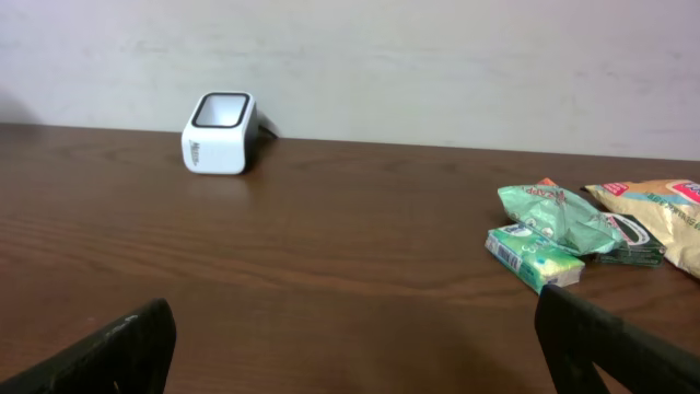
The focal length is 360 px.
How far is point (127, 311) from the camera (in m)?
0.302
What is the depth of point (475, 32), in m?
0.512
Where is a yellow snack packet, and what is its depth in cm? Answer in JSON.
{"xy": [662, 201], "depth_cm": 38.4}
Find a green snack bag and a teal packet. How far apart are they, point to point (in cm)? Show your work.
Green snack bag: at (540, 206), depth ~ 34.9 cm
Teal packet: at (526, 252), depth ~ 33.4 cm
Offset in the image plane ~ 4.8 cm
Depth offset = 34.9 - 33.4 = 1.5 cm
Distance = sqrt(offset in the image plane**2 + depth offset**2) = sqrt(4.8**2 + 1.5**2) = 5.0 cm
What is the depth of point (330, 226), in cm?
41.0
